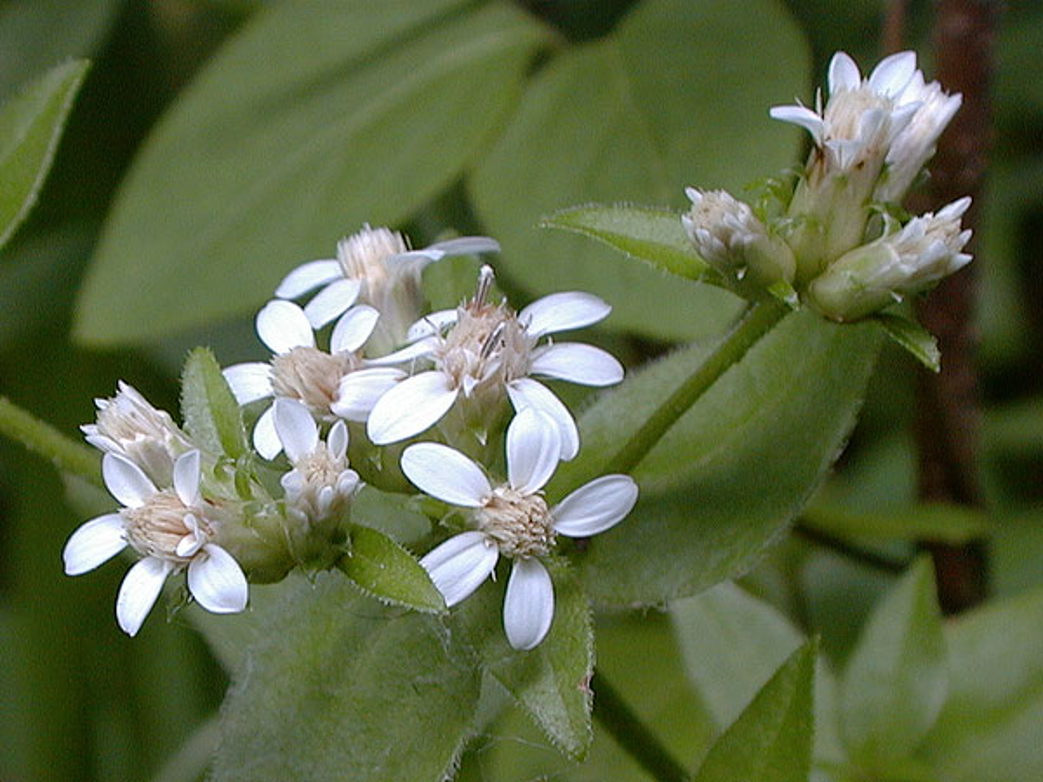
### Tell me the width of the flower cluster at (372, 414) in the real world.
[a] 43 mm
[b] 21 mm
[a]

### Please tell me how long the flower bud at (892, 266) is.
14 mm

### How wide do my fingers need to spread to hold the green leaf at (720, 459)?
17 mm

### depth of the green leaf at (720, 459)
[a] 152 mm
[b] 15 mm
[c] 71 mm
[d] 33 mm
[a]

